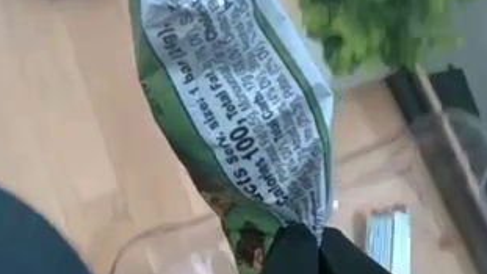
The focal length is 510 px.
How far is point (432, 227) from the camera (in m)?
0.409
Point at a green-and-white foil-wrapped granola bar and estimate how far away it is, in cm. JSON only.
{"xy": [229, 60], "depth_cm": 10.0}
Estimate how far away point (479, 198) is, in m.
0.392
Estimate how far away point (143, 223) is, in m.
0.395
